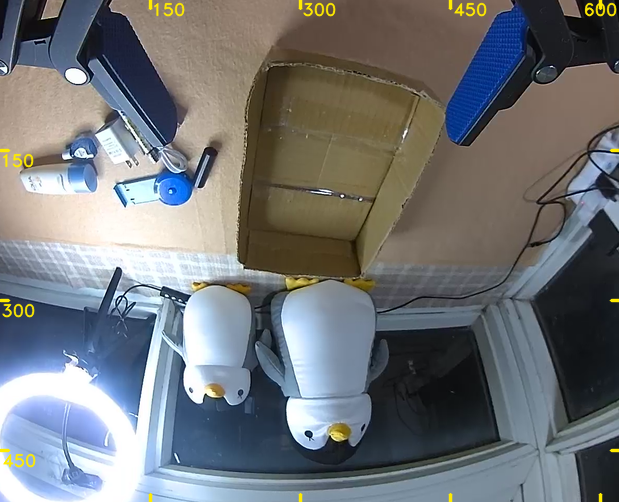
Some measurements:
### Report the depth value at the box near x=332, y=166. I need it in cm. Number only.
36.0

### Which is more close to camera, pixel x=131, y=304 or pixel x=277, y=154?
pixel x=277, y=154

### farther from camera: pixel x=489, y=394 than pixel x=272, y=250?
yes

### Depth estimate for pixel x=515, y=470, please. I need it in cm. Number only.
40.7

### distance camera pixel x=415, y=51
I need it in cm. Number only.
25.7

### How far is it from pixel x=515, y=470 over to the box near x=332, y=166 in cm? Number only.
63.7

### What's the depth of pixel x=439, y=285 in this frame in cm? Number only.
57.9

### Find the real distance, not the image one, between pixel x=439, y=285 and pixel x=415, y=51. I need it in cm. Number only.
44.0

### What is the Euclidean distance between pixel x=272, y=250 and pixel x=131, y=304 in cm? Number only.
34.0

